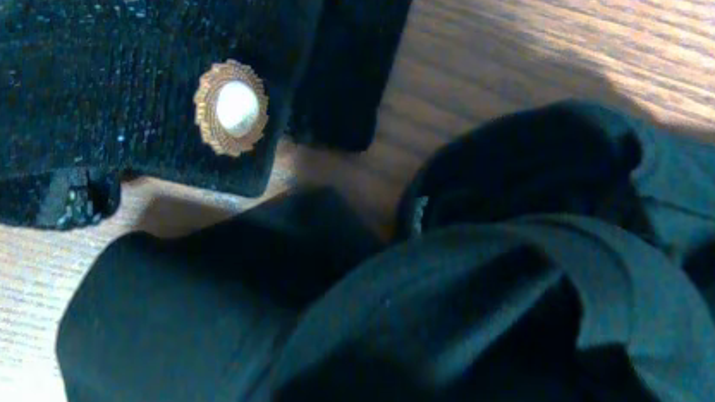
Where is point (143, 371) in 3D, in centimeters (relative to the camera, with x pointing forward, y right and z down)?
(17.1, -6.8, 5.4)

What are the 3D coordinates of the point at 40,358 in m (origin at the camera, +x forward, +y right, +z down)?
(0.199, -0.119, 0.059)

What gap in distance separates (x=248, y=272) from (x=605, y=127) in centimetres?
13.9

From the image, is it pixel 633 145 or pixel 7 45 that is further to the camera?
pixel 633 145

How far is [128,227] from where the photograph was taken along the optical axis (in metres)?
0.202

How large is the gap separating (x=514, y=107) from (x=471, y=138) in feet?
0.071

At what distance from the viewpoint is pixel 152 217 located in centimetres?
20.2

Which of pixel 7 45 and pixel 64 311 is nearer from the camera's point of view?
pixel 7 45

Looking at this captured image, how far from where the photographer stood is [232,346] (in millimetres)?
166

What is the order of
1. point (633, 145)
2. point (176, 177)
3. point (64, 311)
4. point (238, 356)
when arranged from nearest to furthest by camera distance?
point (176, 177) < point (238, 356) < point (64, 311) < point (633, 145)

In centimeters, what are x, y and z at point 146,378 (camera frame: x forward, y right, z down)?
(17.0, -6.7, 5.6)

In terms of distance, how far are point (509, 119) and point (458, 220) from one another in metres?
0.043

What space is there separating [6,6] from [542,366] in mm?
171

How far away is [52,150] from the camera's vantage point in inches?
5.25

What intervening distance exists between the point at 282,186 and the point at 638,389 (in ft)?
0.428

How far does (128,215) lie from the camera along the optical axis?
0.201 m

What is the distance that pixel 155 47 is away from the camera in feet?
0.442

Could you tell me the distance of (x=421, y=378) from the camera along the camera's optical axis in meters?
0.145

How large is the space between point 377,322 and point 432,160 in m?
0.082

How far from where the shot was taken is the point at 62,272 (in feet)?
0.653

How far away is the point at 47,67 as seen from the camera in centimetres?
13.6

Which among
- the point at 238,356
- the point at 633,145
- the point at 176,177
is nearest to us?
the point at 176,177

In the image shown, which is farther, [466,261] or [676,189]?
[676,189]
